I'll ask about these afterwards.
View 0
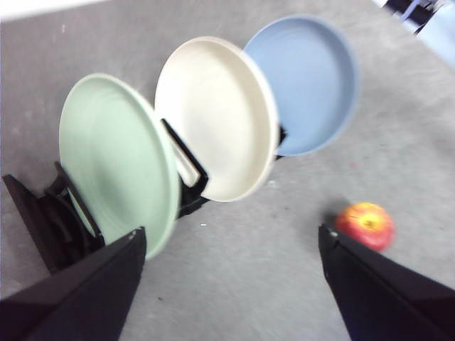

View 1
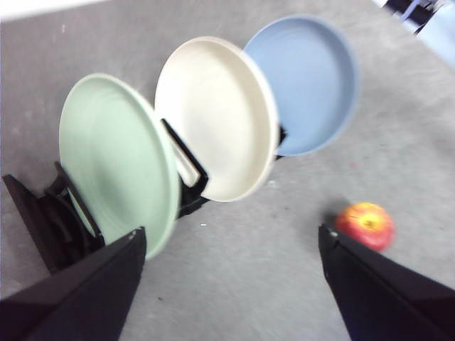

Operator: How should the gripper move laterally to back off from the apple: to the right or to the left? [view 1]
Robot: Left.
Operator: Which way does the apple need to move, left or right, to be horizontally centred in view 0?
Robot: Left.
